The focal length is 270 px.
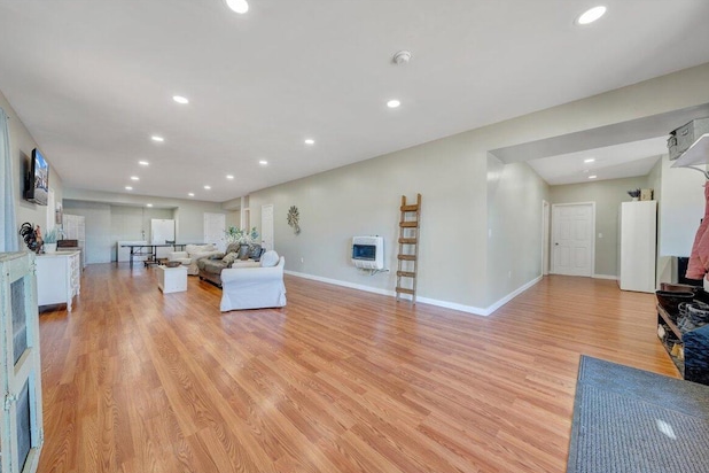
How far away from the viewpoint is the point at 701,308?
7.86 ft

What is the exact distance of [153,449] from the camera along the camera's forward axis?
4.52 feet

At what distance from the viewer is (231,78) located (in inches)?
101

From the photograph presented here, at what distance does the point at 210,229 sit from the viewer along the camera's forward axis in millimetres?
11520

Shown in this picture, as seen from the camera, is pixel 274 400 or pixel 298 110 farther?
pixel 298 110

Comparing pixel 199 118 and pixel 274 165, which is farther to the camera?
pixel 274 165

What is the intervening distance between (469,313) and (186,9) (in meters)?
4.33

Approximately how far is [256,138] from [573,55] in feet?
12.7

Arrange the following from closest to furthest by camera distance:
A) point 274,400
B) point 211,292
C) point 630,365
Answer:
1. point 274,400
2. point 630,365
3. point 211,292

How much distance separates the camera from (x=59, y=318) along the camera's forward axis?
3.42 meters

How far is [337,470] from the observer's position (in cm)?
129

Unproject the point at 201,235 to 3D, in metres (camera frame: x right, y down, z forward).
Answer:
(-6.58, -0.02, 11.32)

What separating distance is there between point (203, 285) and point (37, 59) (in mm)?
4339

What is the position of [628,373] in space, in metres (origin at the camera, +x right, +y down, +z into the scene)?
(2.26, 1.14, 2.22)

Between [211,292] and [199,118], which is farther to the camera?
[211,292]

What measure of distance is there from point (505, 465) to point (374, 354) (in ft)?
4.32

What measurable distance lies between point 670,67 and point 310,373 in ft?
13.5

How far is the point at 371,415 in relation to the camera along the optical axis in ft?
5.53

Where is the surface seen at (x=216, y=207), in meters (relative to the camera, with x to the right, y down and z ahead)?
(-6.16, -1.29, 11.76)

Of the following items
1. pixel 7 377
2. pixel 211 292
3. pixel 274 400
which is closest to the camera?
pixel 7 377

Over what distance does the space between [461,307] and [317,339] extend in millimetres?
2261

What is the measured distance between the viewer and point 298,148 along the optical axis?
4.67m

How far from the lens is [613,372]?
2240 millimetres
